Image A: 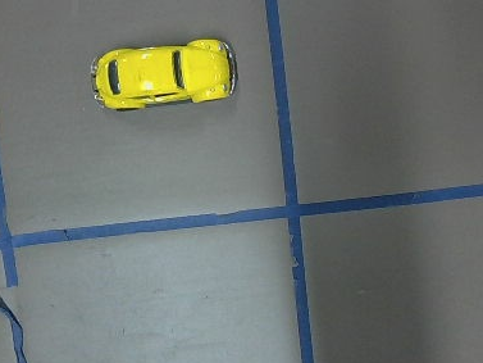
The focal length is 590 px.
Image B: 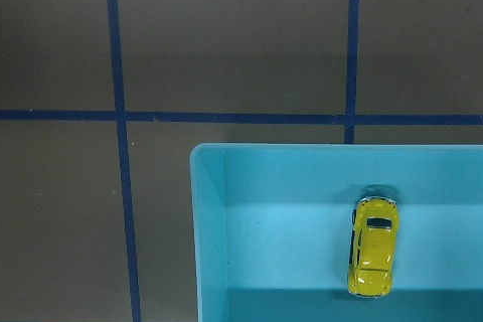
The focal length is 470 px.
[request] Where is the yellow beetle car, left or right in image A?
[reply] Left.
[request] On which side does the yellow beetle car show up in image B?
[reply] Right.
